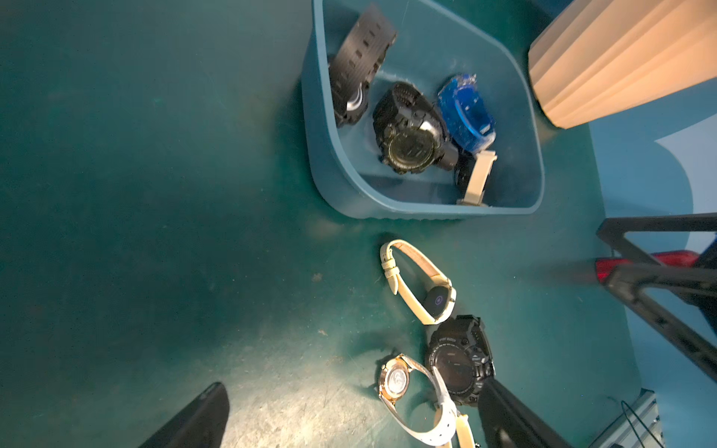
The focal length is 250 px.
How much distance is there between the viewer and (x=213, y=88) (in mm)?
173

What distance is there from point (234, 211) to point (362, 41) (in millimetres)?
133

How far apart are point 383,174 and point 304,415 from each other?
7.50 inches

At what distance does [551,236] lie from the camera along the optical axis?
1.244ft

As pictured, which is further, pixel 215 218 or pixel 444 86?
pixel 444 86

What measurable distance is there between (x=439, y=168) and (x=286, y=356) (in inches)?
8.82

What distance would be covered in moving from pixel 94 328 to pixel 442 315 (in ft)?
0.741

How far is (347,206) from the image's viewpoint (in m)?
0.180

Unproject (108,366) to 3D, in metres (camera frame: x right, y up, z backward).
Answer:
(-0.129, -0.065, -0.130)

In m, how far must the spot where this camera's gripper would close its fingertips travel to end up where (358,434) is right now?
0.134

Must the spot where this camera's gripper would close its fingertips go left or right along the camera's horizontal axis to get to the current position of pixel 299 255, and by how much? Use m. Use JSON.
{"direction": "left", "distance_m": 0.042}

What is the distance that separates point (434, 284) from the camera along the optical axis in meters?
0.249

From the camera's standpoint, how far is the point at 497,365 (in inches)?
11.05

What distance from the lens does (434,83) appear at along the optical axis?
27.0 cm

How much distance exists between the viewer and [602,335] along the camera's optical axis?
42.2cm

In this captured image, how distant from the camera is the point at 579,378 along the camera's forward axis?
36.5cm

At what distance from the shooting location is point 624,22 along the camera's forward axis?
0.306 metres

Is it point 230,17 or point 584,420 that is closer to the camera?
point 230,17

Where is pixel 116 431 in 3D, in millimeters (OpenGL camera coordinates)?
(-123, -95, -129)

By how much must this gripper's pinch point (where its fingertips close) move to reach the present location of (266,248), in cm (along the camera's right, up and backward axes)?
(-6.3, 4.1, -8.1)

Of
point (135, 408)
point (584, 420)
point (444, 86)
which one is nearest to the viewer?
point (135, 408)

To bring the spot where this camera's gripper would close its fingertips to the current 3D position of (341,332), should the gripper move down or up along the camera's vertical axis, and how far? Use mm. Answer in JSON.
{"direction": "down", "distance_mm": 21}

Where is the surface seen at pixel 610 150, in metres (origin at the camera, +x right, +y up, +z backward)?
(0.514, 0.159, -0.501)

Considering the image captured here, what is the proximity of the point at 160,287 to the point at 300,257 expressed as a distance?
0.085 m

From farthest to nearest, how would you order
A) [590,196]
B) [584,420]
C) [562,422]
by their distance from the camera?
[590,196] → [584,420] → [562,422]

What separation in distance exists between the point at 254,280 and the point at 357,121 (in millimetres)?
144

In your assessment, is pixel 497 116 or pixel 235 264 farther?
pixel 497 116
